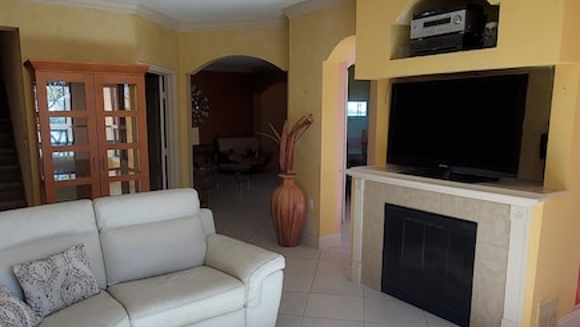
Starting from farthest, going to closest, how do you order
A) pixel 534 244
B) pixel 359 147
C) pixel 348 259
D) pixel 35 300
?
pixel 359 147
pixel 348 259
pixel 534 244
pixel 35 300

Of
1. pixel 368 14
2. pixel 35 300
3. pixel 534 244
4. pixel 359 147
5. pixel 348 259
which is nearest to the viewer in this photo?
pixel 35 300

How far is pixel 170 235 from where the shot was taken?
9.38 ft

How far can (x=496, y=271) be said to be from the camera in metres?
2.74

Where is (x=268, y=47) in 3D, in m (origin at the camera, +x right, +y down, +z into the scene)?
(-0.27, -1.44, 5.21)

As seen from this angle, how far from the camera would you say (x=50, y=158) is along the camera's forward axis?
146 inches

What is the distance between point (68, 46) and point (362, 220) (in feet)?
11.0

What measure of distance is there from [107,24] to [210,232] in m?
2.67

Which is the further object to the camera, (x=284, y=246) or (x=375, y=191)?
(x=284, y=246)

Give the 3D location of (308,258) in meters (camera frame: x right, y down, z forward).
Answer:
(0.19, 0.98, 4.35)

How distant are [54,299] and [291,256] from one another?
8.34ft

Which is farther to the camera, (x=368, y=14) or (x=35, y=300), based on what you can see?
(x=368, y=14)

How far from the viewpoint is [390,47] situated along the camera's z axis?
327 cm

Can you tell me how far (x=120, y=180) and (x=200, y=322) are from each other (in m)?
2.16

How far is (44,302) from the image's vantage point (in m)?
2.17

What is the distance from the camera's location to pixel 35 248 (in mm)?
2345

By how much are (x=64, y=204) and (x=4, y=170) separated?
346cm

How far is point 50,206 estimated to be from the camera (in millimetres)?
2569

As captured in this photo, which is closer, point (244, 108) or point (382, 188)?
point (382, 188)

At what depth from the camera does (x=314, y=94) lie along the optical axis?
453 cm

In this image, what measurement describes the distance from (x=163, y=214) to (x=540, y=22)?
2.63m

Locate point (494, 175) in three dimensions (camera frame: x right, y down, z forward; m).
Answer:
(1.39, 0.08, 2.97)

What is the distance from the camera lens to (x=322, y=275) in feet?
12.7
